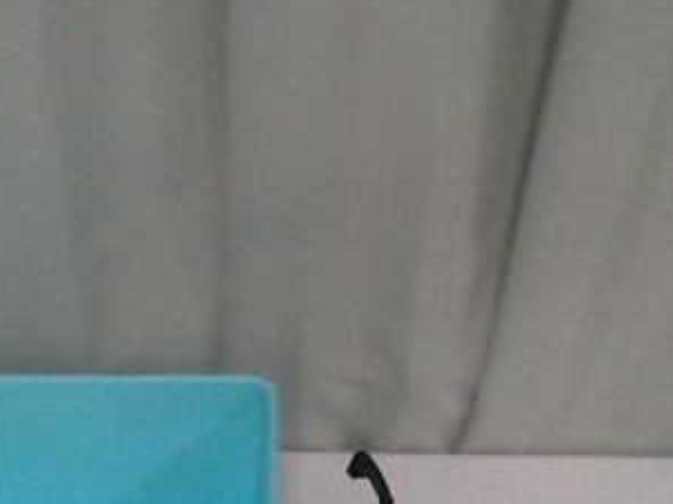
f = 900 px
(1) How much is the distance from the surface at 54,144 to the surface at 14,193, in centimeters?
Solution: 3.2 centimeters
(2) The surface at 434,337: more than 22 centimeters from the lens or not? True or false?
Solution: True
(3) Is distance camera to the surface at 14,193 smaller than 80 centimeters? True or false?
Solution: True
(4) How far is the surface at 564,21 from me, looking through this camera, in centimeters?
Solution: 37.8 centimeters
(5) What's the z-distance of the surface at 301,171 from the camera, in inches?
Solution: 15.9 inches
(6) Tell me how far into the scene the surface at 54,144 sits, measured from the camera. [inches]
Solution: 15.5 inches
